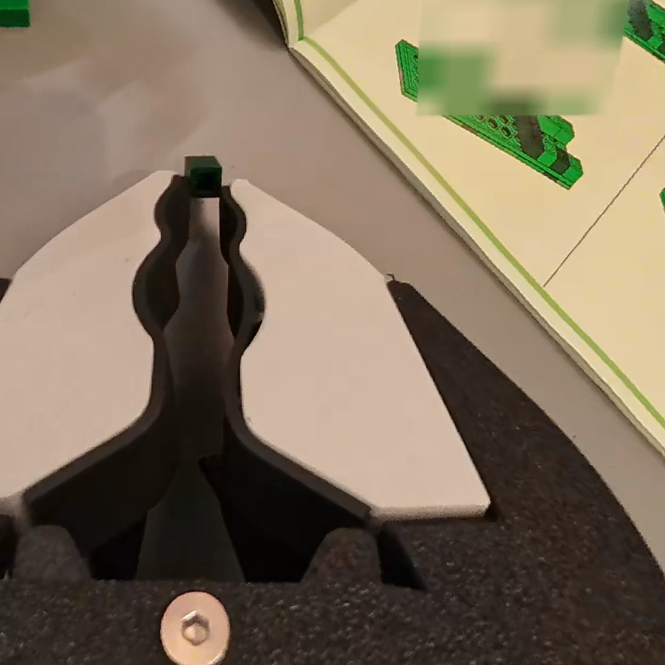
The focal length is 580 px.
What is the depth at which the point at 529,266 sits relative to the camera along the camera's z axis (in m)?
0.188

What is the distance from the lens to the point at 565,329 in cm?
18.9

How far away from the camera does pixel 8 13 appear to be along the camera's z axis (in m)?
0.126

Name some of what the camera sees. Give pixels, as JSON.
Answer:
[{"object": "small dark green brick", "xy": [201, 175]}]

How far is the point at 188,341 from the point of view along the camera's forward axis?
0.143 m

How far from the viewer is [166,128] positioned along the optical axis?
147 millimetres

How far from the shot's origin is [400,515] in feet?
0.230

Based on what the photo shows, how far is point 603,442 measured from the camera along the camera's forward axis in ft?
0.629

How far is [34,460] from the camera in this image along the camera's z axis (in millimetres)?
65
